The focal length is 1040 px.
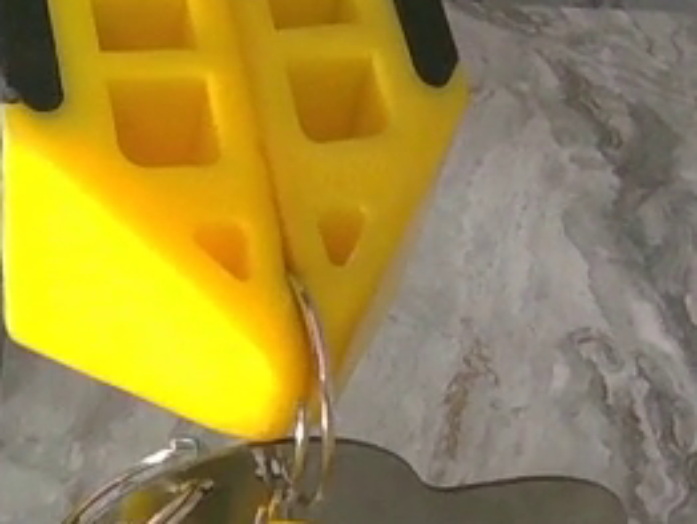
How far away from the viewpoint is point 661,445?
477 millimetres

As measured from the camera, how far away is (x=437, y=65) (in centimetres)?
11.5

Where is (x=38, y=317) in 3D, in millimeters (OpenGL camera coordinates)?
(-33, -6, -109)

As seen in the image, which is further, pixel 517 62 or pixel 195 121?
pixel 517 62

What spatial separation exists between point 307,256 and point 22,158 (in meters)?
0.029

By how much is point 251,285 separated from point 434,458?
364mm

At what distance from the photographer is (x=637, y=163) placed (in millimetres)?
623

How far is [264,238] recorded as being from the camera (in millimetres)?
99

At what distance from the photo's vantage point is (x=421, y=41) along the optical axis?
0.380 feet

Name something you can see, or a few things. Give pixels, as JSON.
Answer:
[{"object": "keyring", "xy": [320, 357]}, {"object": "flat silvery key", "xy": [480, 522]}]

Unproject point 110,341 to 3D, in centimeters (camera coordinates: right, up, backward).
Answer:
(-2.4, -0.8, -10.5)

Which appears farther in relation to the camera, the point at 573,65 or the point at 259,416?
the point at 573,65

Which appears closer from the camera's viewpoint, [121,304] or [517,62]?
[121,304]

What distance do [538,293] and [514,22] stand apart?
0.259 m

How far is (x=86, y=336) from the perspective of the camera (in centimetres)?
10.7

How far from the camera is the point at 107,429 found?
427mm

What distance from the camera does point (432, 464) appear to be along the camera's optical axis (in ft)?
1.464

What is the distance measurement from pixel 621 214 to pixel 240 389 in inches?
20.20
